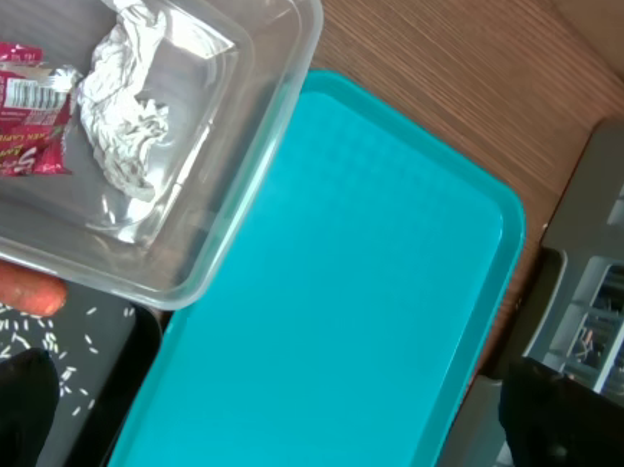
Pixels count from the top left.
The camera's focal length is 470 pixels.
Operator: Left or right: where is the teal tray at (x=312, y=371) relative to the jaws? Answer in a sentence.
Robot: The teal tray at (x=312, y=371) is positioned to the gripper's right.
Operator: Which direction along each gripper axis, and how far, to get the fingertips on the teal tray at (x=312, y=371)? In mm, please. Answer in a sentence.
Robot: The hand-frame displacement from the fingertips to the teal tray at (x=312, y=371) is 28 mm right, 223 mm down and 223 mm forward.
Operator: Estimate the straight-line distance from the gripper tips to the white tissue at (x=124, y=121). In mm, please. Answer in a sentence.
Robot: The gap from the gripper tips to the white tissue at (x=124, y=121) is around 228 mm.
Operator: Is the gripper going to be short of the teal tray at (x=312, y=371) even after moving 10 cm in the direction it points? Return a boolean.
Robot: True
